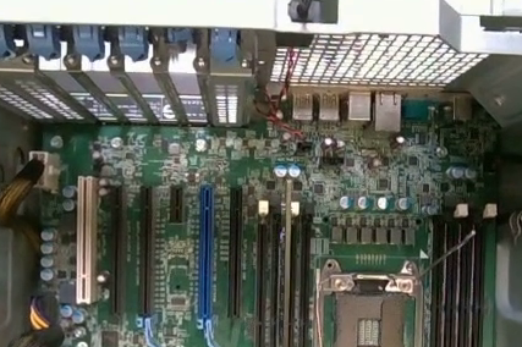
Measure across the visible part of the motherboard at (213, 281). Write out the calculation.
True span ~ 32.1 cm
Endpoints: (40, 287), (493, 272)
Apparent span = sqrt((493 - 40)**2 + (287 - 272)**2) = 453 px
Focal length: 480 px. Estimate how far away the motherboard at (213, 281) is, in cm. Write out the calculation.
Depth = focal length * true span / apparent span = 480 * 32.1 / 453 = 34.0 cm
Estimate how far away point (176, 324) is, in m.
0.339
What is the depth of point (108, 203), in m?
0.334
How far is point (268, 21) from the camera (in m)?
0.187
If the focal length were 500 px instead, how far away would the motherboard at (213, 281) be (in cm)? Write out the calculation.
Depth = focal length * true span / apparent span = 500 * 32.1 / 453 = 35.4 cm
